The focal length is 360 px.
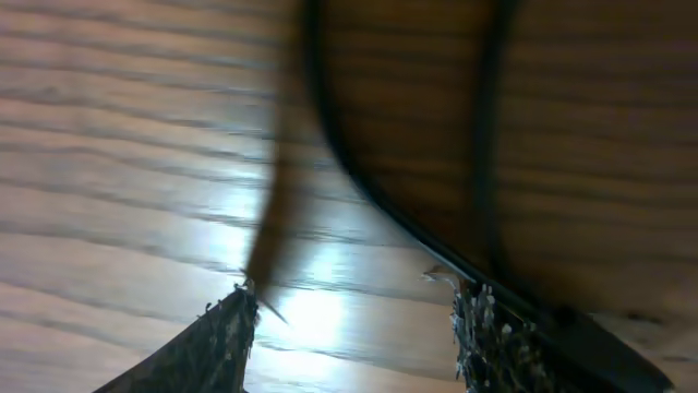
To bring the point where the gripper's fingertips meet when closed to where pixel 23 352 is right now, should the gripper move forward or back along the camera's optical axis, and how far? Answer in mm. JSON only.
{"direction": "forward", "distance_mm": 27}

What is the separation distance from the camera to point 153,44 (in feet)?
0.245

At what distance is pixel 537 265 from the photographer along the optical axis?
9.1cm

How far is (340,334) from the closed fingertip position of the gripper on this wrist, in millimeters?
14

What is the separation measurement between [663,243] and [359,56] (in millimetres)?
86

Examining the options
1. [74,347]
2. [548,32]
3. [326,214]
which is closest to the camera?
[548,32]

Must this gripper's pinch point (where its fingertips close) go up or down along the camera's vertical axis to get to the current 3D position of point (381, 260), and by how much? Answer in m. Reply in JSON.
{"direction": "up", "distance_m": 0.017}

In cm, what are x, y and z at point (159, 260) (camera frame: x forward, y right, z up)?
(10.0, -5.3, -1.9)

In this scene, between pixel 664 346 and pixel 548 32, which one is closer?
pixel 548 32

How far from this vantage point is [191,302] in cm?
10.6

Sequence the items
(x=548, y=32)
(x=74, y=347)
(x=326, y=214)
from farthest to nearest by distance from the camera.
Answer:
(x=74, y=347) → (x=326, y=214) → (x=548, y=32)

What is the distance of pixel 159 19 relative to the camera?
0.238 feet

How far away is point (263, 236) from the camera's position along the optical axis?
0.093 meters

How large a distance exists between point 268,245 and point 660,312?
10.6 cm

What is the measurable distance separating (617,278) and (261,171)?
95mm

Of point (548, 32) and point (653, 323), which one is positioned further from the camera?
point (653, 323)

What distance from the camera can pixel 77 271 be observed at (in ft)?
0.341

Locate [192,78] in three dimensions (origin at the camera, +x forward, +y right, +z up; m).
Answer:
(0.077, -0.033, 0.026)

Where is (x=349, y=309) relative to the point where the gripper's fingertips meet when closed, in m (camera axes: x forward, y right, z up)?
(0.007, 0.001, 0.002)

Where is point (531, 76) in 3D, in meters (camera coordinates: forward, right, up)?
(0.072, 0.038, 0.024)

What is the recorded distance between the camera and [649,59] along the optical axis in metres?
0.068

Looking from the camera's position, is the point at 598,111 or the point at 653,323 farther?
the point at 653,323

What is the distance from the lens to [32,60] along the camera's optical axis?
0.078 m

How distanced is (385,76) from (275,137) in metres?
0.028

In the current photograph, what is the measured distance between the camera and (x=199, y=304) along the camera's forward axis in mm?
106

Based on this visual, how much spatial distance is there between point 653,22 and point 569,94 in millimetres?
17
